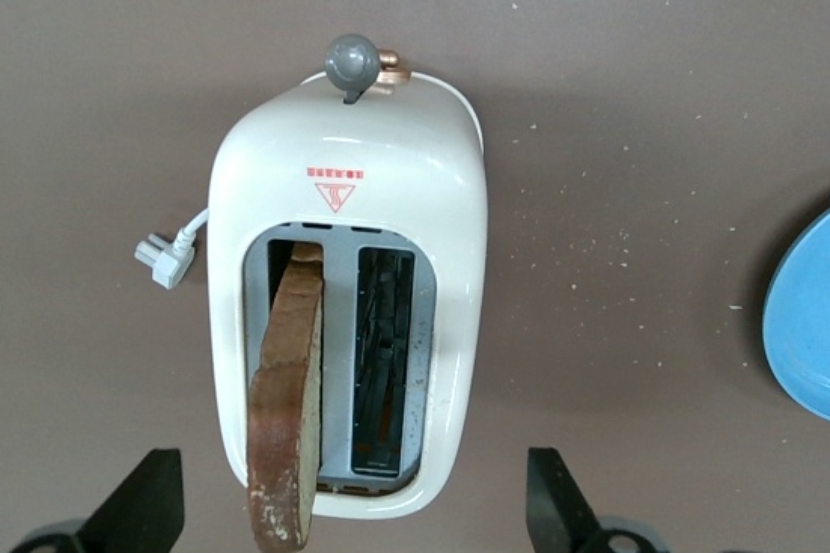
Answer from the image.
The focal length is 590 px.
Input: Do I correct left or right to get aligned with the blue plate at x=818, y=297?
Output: right
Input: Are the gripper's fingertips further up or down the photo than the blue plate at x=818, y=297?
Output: Down
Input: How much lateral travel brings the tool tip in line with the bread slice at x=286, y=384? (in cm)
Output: 3.0 to the left
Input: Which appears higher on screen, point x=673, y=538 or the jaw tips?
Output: The jaw tips
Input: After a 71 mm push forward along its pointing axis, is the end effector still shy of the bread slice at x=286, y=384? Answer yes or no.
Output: No
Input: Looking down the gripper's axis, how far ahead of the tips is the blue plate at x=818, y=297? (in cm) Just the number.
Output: 24.2
